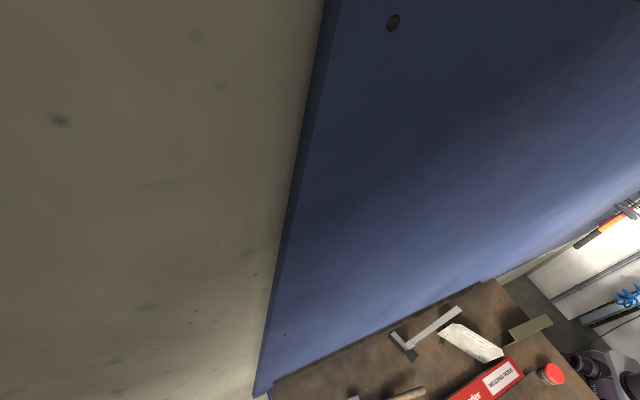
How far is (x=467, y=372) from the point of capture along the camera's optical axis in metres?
1.224

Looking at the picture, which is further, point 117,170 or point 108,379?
point 108,379

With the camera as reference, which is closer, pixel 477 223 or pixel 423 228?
pixel 423 228

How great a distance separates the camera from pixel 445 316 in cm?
98.4

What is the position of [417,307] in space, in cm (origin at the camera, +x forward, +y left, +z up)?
(116.5, -39.2, -43.2)

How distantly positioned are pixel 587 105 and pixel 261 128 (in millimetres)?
467

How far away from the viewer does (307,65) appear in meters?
0.200

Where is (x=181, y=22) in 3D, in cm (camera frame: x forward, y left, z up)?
(15.1, 7.2, 9.2)

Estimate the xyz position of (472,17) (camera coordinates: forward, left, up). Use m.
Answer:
(0.205, -0.108, 0.129)

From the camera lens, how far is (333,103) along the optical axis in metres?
0.208

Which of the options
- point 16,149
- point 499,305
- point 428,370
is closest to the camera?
point 16,149

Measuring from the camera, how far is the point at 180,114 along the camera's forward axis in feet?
0.612

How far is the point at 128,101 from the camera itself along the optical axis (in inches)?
6.60

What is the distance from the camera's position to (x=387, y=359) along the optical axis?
1193 millimetres

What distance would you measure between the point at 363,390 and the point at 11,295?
3.791 ft

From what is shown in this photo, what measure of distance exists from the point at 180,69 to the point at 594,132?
0.659m

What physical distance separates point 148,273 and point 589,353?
2.520 meters

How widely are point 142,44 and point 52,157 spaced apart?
0.293ft

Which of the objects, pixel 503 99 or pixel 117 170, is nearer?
pixel 117 170

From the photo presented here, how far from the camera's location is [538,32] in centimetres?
24.8

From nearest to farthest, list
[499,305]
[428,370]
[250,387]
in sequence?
[250,387] → [428,370] → [499,305]

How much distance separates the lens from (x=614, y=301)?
220.6cm

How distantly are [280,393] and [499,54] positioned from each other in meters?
1.177
